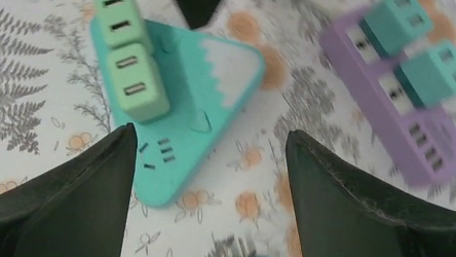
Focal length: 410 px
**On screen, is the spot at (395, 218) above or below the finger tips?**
In the picture, the spot at (395, 218) is below the finger tips.

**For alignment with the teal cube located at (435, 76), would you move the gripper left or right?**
That's right.

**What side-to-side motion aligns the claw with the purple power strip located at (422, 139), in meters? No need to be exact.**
Just about 0.17 meters to the right.

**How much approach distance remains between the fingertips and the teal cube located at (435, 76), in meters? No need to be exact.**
0.12 meters ahead.

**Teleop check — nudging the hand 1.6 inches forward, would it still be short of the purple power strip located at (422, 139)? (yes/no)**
yes

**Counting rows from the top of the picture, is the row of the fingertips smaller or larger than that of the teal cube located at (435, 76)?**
The row number is larger for the fingertips.

